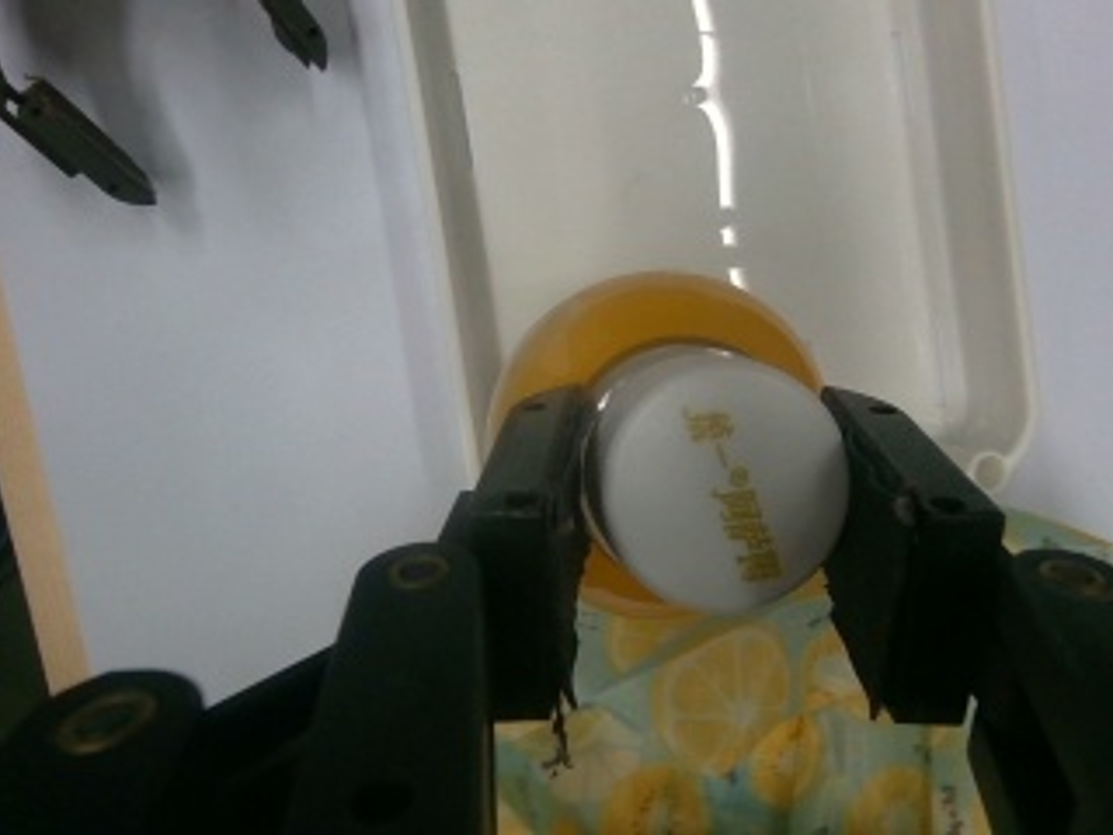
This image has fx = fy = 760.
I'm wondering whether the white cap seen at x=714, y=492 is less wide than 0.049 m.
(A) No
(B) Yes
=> B
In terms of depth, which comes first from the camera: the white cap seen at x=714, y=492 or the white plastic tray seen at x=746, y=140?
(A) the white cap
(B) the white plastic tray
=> A
